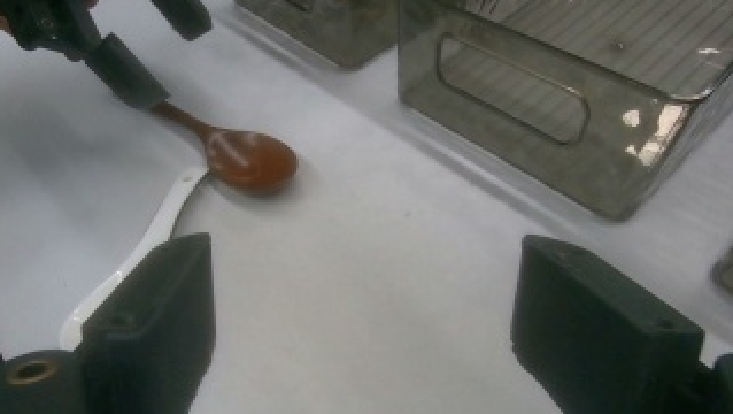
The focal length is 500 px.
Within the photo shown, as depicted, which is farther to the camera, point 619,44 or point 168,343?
point 619,44

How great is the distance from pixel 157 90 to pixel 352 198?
12.0 cm

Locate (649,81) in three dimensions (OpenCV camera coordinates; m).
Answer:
(0.168, -0.075, 0.320)

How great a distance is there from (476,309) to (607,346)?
157mm

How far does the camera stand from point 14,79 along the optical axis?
36.5 centimetres

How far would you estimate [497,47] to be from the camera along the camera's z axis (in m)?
0.240

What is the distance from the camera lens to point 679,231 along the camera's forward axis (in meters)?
0.253

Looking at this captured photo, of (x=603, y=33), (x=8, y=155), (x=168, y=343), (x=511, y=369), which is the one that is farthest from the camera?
(x=603, y=33)

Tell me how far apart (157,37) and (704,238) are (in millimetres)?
382

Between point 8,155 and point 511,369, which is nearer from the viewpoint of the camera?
point 511,369

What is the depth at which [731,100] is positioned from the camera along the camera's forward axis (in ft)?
0.877

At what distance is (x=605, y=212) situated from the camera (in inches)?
10.03

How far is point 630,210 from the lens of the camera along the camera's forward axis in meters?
0.252

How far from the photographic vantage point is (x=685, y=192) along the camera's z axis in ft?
0.880

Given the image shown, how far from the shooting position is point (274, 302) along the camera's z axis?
0.237 m

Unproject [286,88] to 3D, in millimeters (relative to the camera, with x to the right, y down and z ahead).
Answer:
(-55, -80, 340)

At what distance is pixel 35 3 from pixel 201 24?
0.344ft

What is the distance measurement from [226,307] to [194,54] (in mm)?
221

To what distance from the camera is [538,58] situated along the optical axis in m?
0.227

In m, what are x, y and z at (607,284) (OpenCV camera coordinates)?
(0.038, 0.012, 0.082)

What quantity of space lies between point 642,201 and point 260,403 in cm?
20.0

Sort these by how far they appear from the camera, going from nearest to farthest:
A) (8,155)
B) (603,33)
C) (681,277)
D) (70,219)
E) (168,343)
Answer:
1. (168,343)
2. (681,277)
3. (70,219)
4. (8,155)
5. (603,33)

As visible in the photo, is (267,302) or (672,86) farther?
(672,86)
